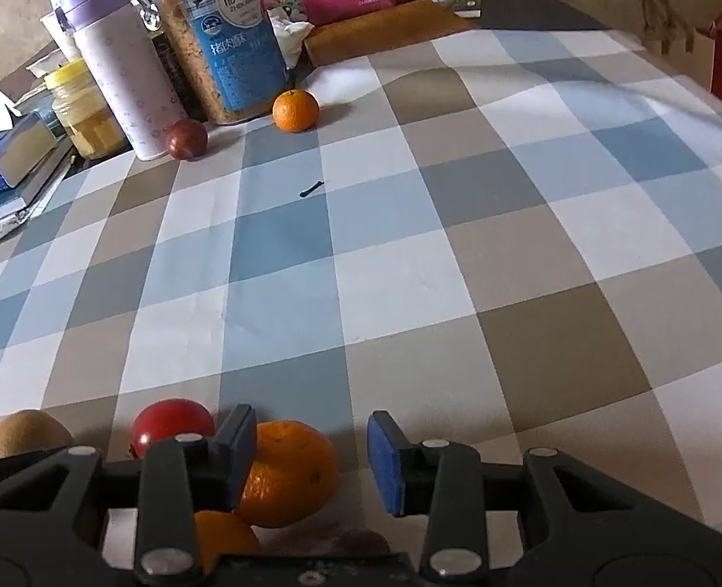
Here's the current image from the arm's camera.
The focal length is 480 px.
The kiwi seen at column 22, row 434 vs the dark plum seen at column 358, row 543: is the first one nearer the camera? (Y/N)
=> N.
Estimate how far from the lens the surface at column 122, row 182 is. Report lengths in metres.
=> About 0.414 metres.
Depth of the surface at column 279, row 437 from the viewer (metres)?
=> About 0.142 metres.
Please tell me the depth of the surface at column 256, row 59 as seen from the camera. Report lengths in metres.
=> About 0.392 metres.
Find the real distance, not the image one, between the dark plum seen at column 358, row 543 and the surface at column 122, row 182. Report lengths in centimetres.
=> About 39.7 centimetres.
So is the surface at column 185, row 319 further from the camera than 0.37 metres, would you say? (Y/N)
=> N.
